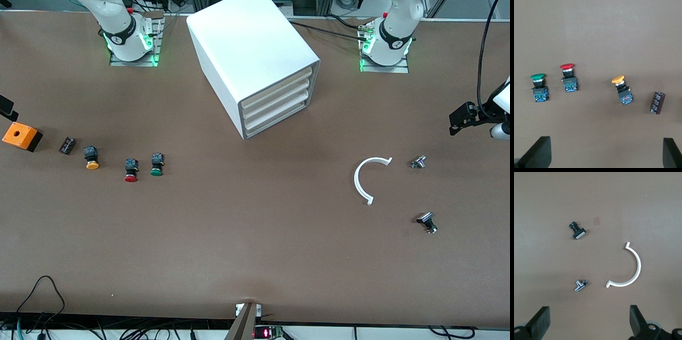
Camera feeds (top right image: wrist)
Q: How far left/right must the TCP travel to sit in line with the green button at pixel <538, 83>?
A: Looks like 0.22m left.
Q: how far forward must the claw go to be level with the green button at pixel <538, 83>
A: It's 0.38m.
